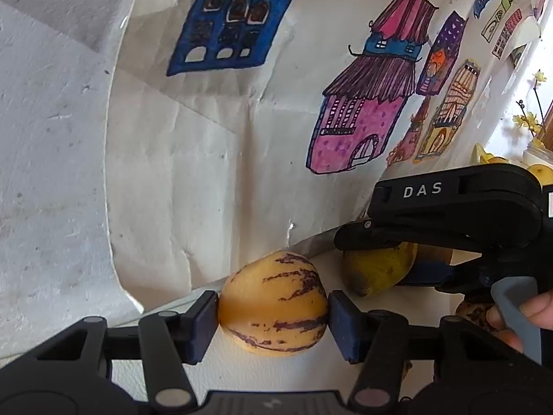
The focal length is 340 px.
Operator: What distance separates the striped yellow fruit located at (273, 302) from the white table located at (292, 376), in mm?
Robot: Somewhere around 56 mm.
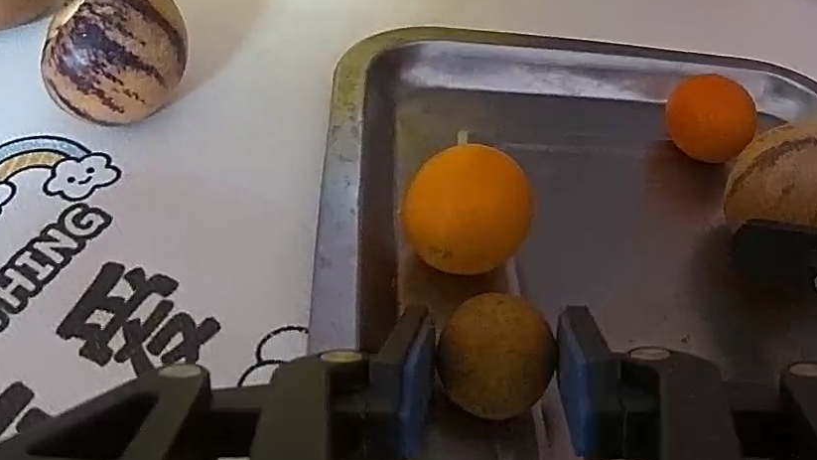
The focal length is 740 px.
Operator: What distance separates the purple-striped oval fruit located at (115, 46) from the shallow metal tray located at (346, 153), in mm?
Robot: Somewhere around 75 mm.
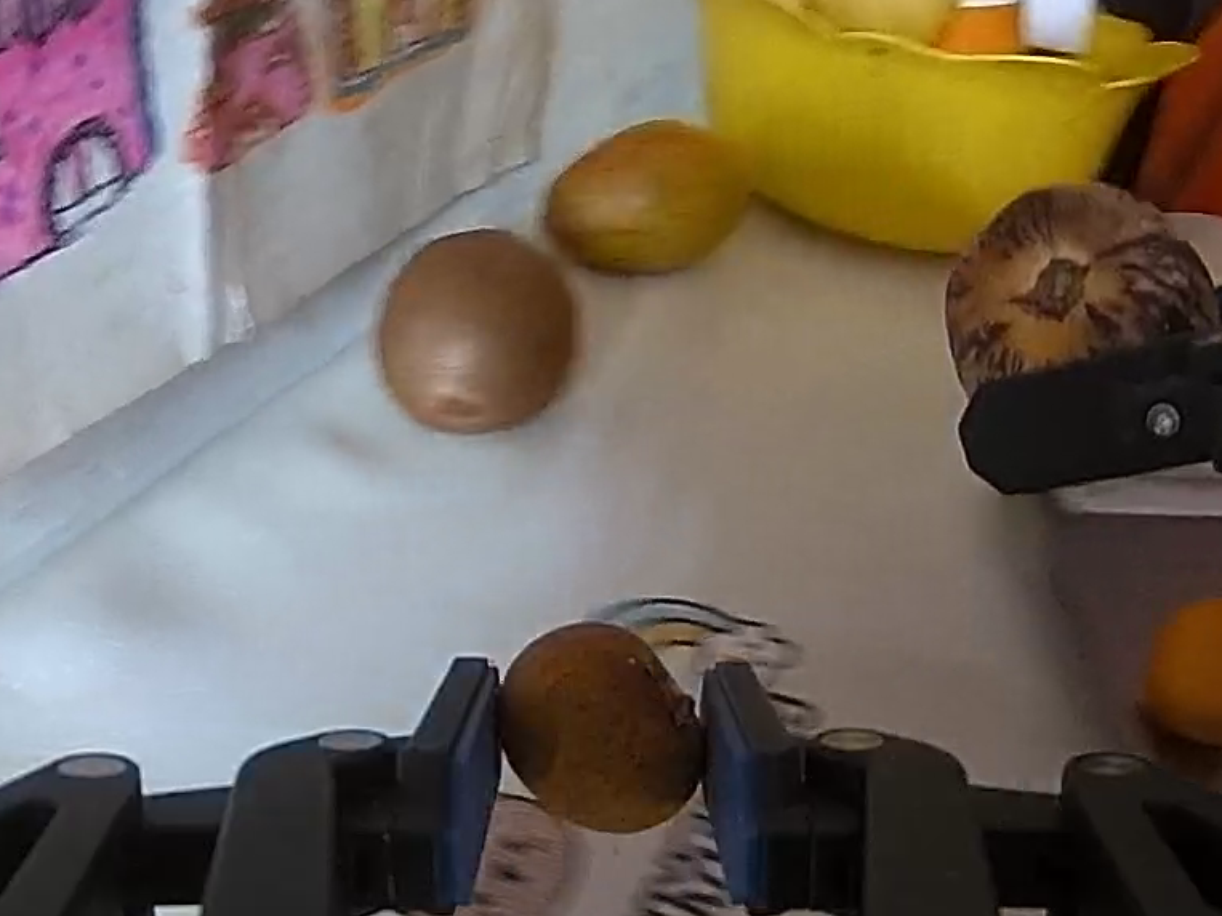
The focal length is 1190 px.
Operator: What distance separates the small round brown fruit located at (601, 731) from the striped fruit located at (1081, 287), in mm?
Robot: Somewhere around 109 mm.
